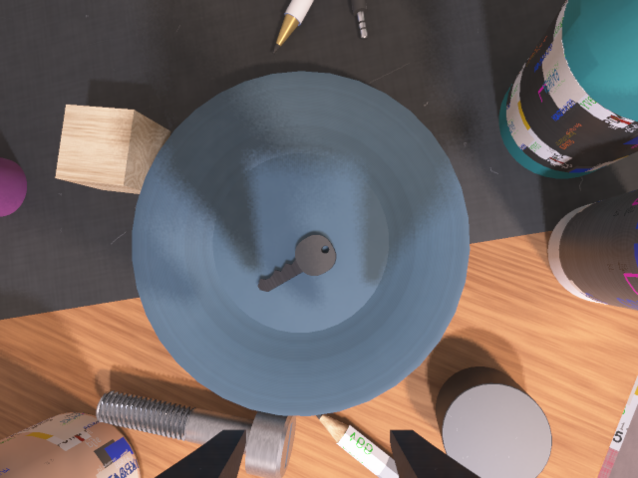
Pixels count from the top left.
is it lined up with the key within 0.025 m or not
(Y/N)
N
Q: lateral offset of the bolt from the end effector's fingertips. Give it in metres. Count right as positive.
-0.054
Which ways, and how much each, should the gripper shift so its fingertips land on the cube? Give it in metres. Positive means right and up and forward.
-0.098, 0.104, 0.071
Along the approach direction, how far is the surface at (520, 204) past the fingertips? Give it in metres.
0.073
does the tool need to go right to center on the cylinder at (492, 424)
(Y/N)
Y
